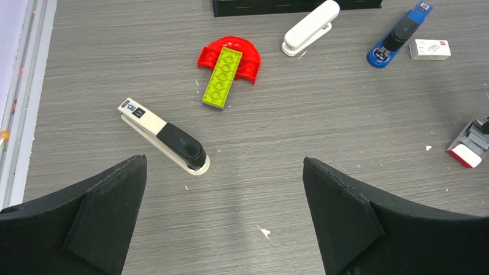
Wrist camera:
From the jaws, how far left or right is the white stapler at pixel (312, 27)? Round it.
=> 5 inches to the right.
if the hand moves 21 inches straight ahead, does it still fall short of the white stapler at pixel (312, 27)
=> No.
